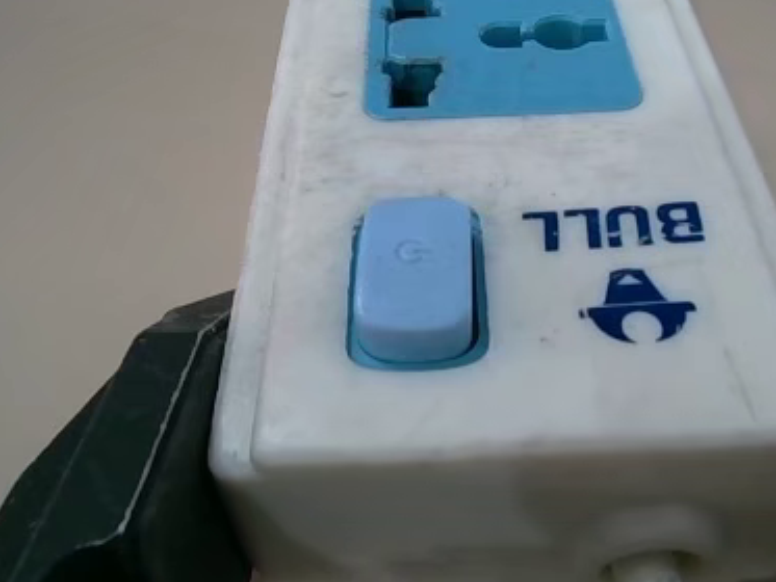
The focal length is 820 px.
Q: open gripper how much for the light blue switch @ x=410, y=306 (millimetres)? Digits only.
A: 10
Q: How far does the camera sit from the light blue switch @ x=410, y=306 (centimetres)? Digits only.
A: 6.9
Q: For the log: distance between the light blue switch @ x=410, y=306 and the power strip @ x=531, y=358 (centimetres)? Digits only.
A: 1.1
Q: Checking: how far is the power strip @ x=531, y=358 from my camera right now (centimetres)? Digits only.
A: 7.0
